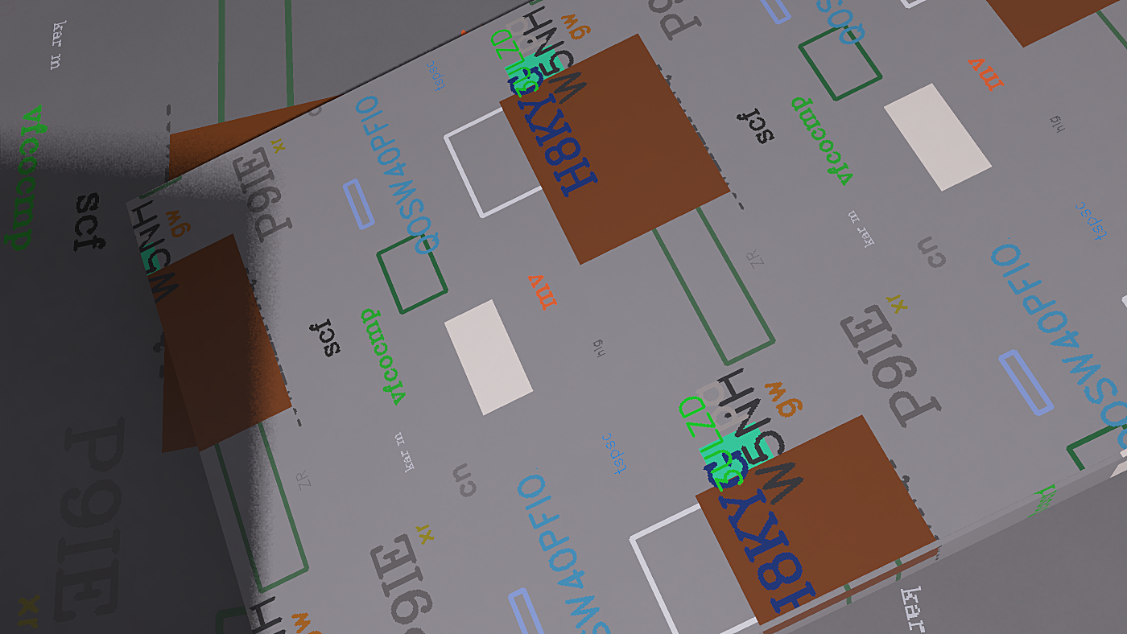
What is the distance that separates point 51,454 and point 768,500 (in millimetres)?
169

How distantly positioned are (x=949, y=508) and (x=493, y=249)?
0.109m

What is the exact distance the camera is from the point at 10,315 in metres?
0.310

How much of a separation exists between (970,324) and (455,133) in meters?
0.122

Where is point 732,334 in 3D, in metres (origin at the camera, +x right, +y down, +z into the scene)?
(0.034, 0.004, 0.251)

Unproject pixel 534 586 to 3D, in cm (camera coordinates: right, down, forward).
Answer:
(-0.6, 5.2, 23.8)

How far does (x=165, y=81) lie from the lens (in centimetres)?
33.0

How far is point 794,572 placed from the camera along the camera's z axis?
9.01 inches

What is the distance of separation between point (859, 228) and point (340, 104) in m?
0.126

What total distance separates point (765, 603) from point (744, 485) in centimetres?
2.3

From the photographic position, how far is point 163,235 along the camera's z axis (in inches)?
11.48

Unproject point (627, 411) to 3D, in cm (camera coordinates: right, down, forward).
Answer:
(1.3, 1.9, 24.9)

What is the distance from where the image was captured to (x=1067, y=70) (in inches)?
10.16

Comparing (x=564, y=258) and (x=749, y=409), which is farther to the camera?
(x=564, y=258)

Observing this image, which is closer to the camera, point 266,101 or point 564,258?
point 564,258

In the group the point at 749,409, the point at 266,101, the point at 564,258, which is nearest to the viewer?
the point at 749,409

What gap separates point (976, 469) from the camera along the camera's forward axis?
0.229m

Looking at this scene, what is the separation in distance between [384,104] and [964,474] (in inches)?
6.12

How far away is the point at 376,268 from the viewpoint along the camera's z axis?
0.903 feet

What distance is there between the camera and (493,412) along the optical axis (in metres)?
0.255

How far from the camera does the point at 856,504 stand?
232 millimetres

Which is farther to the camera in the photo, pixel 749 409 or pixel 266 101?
pixel 266 101

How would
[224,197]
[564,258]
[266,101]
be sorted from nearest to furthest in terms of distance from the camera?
[564,258], [224,197], [266,101]
